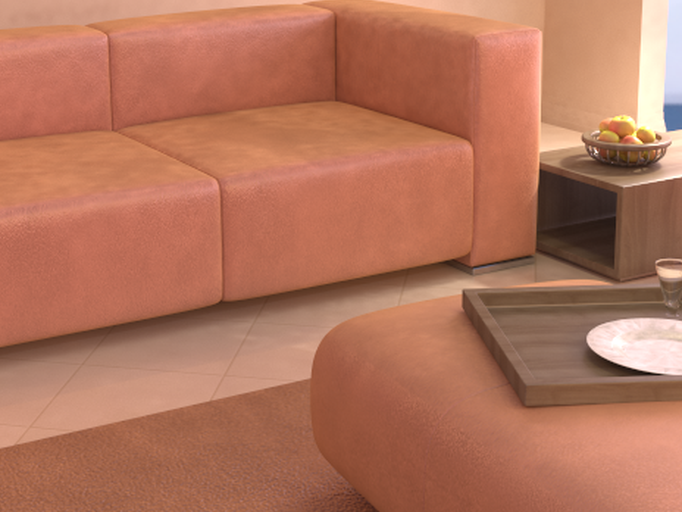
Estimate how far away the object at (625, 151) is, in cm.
361.3
